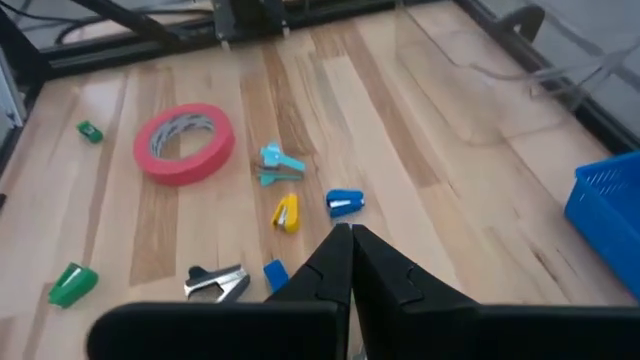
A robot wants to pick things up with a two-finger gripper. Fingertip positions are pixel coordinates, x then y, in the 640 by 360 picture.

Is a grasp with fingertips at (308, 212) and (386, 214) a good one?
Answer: No

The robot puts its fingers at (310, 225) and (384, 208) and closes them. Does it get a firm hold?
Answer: No

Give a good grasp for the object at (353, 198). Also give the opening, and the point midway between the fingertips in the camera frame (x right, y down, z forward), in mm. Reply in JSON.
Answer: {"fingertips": [[343, 186], [348, 223]], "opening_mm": 46, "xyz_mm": [27, 25, 347]}

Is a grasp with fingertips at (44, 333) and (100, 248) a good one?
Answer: Yes

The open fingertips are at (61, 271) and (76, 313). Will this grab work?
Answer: Yes

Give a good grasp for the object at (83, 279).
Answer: [[51, 321], [96, 257]]

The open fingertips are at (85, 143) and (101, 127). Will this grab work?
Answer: Yes

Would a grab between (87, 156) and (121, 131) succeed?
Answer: No

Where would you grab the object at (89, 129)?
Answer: [[81, 143], [104, 126]]

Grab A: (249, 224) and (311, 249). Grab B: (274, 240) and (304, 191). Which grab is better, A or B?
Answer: B

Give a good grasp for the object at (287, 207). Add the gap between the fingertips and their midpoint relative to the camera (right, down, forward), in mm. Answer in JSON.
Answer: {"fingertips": [[271, 207], [311, 223]], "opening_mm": 48, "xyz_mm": [-31, 36, 345]}

